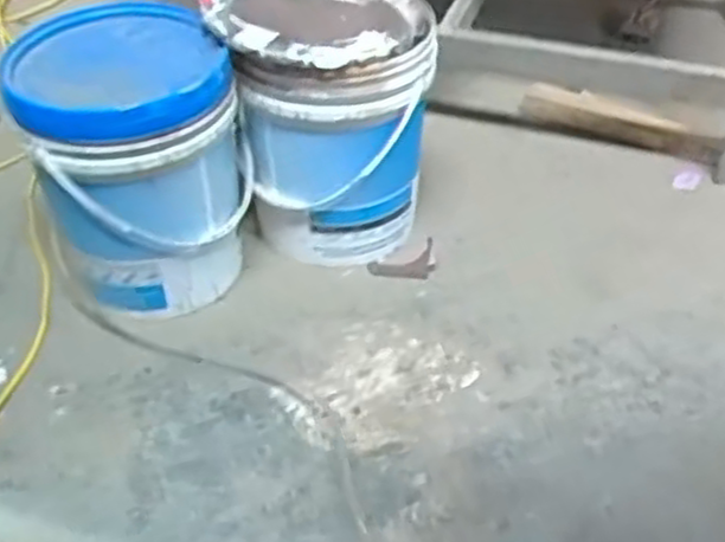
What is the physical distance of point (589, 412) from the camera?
1211 mm

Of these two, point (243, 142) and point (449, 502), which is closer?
point (449, 502)

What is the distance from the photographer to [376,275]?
1446 mm

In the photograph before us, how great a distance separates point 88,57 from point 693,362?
98.8 cm

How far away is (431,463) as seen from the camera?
1.144 m

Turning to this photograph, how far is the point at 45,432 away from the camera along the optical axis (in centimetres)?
120.0

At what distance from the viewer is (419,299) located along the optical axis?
1.380 m

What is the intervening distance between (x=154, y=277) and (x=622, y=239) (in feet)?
2.647

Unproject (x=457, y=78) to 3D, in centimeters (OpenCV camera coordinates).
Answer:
(20.5, -41.5, 187.2)

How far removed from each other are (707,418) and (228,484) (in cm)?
65.8

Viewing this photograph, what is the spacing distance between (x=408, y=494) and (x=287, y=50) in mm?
610

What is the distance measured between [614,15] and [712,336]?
3.457 ft

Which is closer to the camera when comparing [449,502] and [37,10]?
[449,502]

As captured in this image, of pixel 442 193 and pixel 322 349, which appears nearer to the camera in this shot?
pixel 322 349

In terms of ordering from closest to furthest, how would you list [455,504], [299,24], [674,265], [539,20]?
1. [455,504]
2. [299,24]
3. [674,265]
4. [539,20]

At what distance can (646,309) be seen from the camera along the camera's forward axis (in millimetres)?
1383

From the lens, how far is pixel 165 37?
1.276 meters

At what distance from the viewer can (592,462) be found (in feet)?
3.764

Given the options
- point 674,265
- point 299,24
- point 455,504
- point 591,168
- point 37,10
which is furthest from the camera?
point 37,10

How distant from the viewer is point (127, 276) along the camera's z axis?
4.256 feet

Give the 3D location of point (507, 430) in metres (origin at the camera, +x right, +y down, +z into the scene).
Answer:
(0.197, 0.216, 1.184)

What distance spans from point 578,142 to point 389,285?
606 millimetres

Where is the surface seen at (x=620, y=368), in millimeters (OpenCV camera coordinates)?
(376, 143, 1273)
